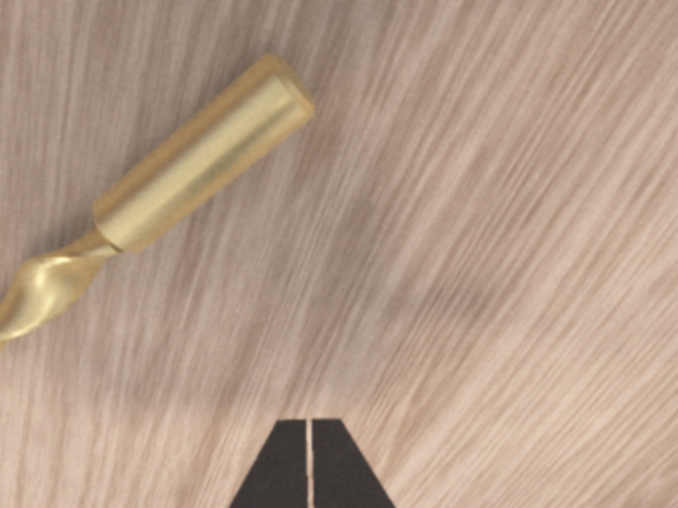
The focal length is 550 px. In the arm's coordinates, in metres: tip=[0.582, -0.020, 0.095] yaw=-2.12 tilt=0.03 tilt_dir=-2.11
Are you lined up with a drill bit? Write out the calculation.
Drill bit: pixel (140, 207)
Where the gripper would land: (303, 340)
Error right in the image ~ -0.026 m
Error up in the image ~ 0.039 m
Image right, in the arm's axes = (cos(yaw), sin(yaw)) = (cos(-2.12), sin(-2.12)) = (-0.522, -0.853)
Image up, in the arm's axes = (-sin(yaw), cos(yaw)) = (0.853, -0.522)
Move = error right * image right + error up * image up = -0.026 * (-0.522, -0.853) + 0.039 * (0.853, -0.522) = (0.047, 0.002) m
Target = tip + move = (0.582, -0.020) + (0.047, 0.002) = (0.629, -0.018) m
Distance to move = sqrt(0.047**2 + 0.002**2) = 0.047 m
Lined up (within 0.02 m)? 0.047 >= 0.02, so no
